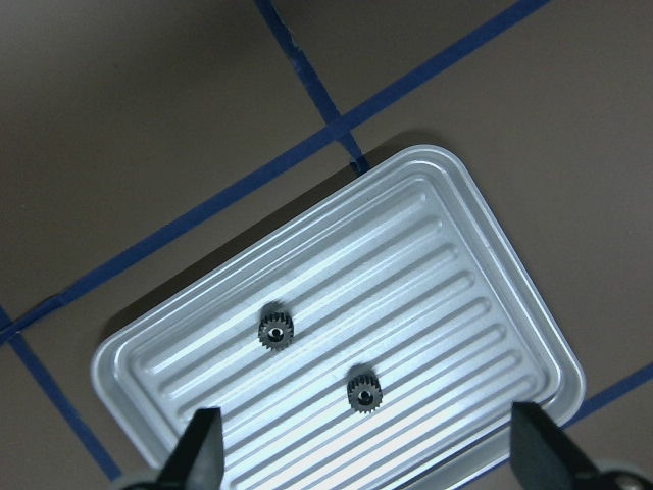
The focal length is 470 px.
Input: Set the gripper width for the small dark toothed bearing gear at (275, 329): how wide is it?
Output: about 21 millimetres
